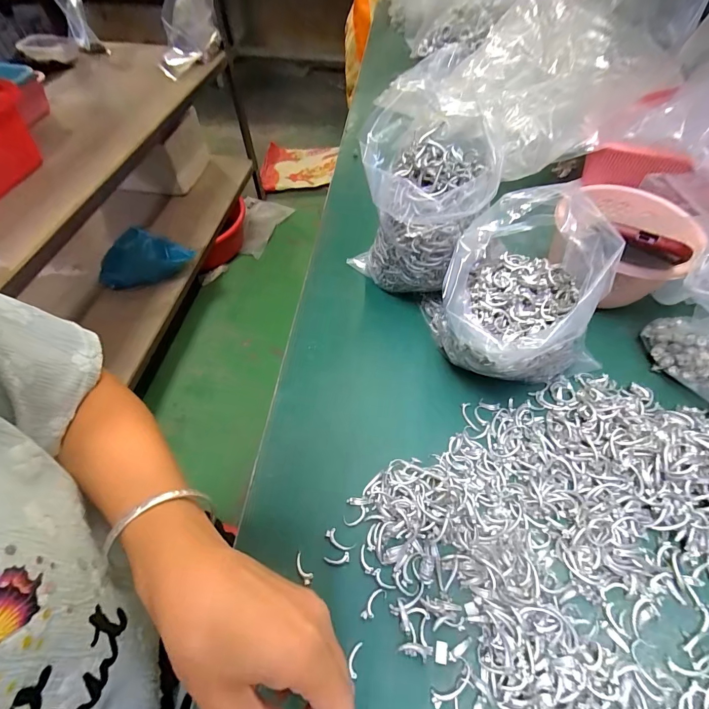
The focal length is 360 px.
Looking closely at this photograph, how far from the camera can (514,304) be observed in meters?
0.310

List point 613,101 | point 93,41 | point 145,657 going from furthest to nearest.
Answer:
point 93,41
point 613,101
point 145,657

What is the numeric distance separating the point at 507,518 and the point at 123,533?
27.4cm

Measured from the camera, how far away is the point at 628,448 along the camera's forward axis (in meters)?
0.308

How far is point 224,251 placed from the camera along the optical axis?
4.785ft

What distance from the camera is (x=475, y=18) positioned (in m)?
0.711

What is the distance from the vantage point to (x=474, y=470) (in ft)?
1.029

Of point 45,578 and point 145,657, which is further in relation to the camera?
point 145,657

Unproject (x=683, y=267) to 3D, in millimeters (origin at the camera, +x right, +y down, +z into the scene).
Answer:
(312, -83, 338)

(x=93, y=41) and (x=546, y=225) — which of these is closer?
(x=546, y=225)

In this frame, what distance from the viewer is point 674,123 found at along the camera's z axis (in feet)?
1.477

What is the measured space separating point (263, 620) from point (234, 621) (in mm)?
13

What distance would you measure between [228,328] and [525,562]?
122.0 centimetres

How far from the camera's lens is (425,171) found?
1.043ft

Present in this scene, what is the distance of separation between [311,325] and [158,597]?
0.915 feet

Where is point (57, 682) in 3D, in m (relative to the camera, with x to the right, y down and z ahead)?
(-0.145, 0.160, 0.174)

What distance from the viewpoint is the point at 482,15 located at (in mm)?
699

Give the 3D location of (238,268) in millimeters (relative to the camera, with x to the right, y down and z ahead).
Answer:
(-467, -345, 1432)

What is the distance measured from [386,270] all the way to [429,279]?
2.12 inches

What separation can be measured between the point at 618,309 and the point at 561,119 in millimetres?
277

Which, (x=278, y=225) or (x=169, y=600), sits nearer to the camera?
(x=169, y=600)

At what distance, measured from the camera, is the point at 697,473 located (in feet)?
0.965

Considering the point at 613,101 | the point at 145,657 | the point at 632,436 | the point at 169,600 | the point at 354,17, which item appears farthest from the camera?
the point at 354,17
